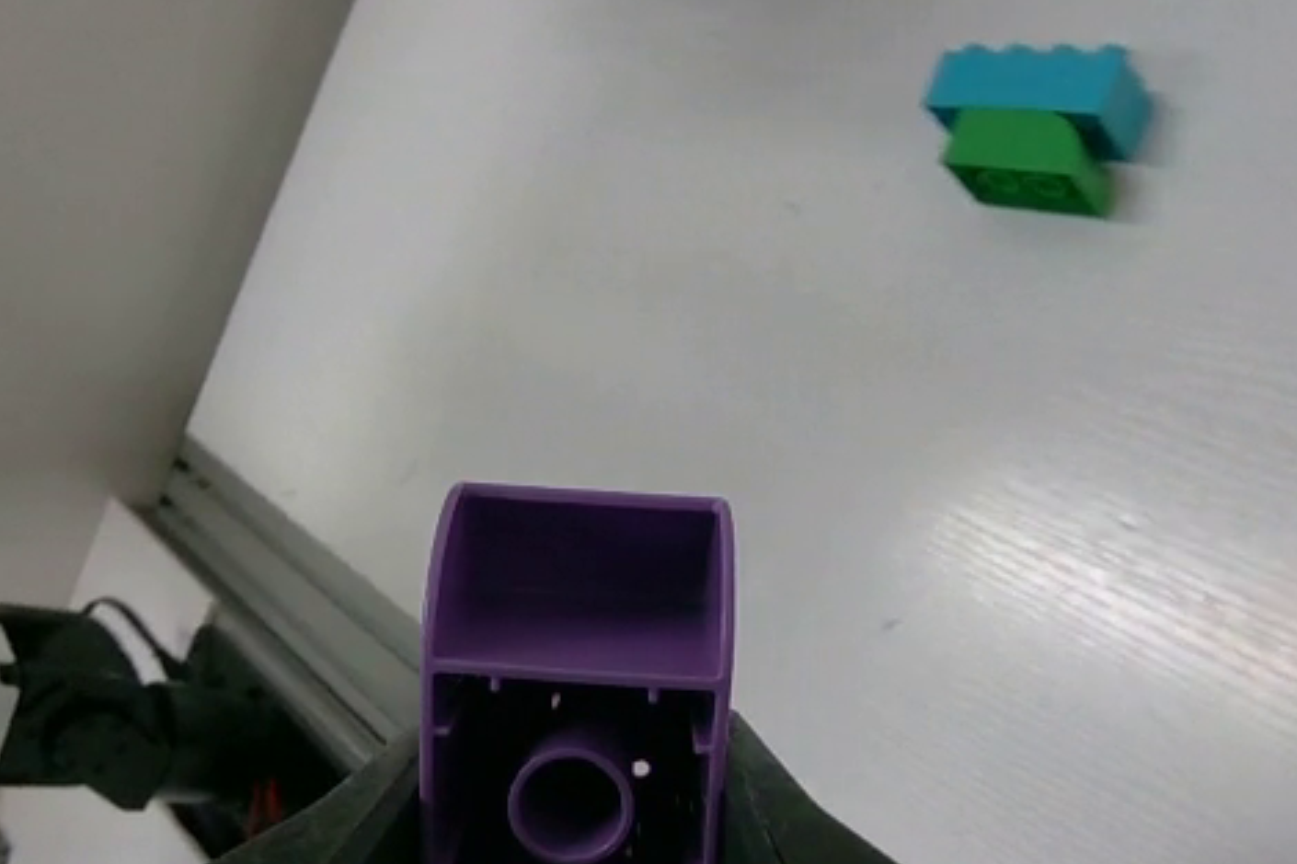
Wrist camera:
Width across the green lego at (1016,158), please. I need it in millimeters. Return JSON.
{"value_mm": 30}

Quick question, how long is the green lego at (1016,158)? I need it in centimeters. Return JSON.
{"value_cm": 4.8}

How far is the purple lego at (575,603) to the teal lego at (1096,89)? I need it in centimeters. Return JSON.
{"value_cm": 28.6}

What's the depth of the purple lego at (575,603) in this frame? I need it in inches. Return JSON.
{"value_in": 5.2}

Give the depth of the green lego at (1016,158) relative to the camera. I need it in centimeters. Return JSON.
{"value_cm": 33.7}

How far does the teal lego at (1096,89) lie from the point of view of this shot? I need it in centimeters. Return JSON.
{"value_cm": 32.3}

